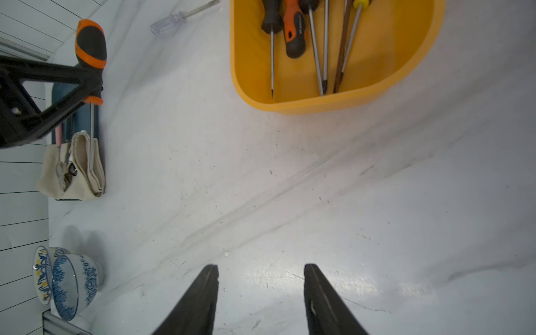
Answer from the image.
1. Which side would I find the black-and-yellow screwdriver at pixel [272, 22] on relative to my fingers, left or right?
A. right
B. left
A.
2. Report the distance the black-and-yellow screwdriver at pixel [272, 22] lies ahead of the fingertips along the gripper's heading.
A. 8 inches
B. 15 inches
C. 4 inches
A.
